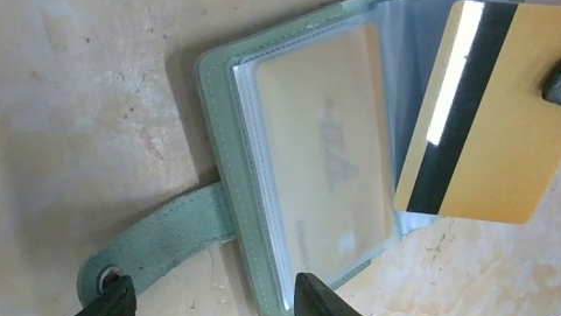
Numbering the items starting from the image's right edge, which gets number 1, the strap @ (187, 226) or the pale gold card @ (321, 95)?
the pale gold card
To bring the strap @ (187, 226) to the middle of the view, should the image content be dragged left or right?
right
